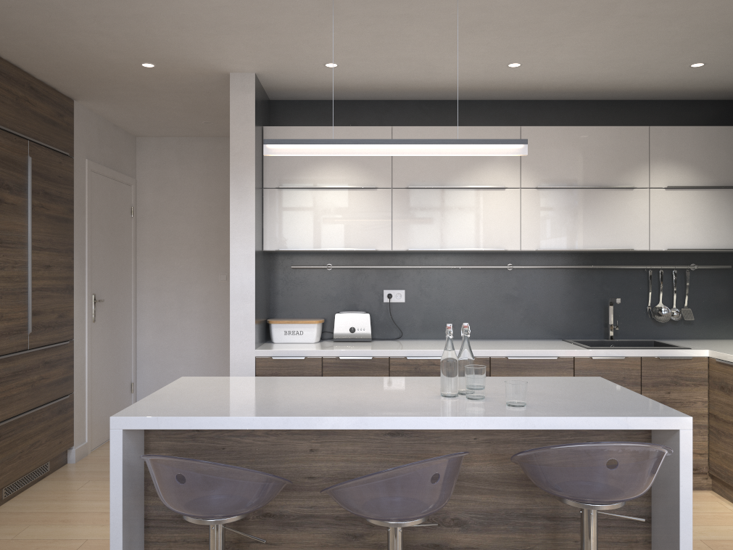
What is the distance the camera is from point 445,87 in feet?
13.6

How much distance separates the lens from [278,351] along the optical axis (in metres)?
3.83

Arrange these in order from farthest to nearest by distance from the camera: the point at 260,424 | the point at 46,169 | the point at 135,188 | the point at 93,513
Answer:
the point at 135,188
the point at 46,169
the point at 93,513
the point at 260,424

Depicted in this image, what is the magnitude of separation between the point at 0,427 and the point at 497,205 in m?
3.18

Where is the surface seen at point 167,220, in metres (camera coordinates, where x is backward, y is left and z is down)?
(-5.63, 1.75, -0.47)

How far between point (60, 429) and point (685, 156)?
442 centimetres

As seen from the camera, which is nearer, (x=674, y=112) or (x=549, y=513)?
(x=549, y=513)

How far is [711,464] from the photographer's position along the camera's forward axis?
3.80m

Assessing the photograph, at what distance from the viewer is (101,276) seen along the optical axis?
192 inches

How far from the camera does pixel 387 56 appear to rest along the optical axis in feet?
11.7

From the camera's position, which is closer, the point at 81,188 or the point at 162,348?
the point at 81,188

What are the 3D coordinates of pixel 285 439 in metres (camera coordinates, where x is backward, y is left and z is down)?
(-2.23, 0.28, 0.57)

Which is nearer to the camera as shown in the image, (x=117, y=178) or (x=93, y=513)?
(x=93, y=513)

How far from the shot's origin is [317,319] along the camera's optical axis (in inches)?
168

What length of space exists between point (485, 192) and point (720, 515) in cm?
225

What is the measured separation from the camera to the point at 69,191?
172 inches

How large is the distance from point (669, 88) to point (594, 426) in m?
2.99

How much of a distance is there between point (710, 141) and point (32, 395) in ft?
14.8

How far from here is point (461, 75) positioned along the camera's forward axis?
3.89 metres

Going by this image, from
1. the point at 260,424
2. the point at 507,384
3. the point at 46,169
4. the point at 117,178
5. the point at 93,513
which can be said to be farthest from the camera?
the point at 117,178

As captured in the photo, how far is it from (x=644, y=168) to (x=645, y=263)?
692 mm

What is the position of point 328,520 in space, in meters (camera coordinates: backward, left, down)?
(-2.23, 0.13, 0.85)

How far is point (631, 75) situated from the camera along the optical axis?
3.88m
